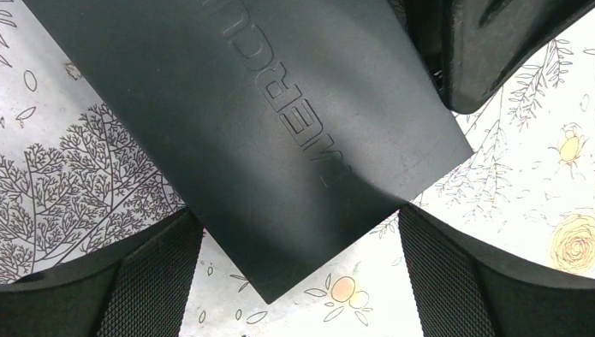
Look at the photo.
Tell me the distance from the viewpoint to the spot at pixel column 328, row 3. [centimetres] 12.4
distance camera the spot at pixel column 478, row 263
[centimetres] 8.4
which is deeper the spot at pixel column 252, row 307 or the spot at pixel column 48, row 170 spot at pixel column 252, row 307
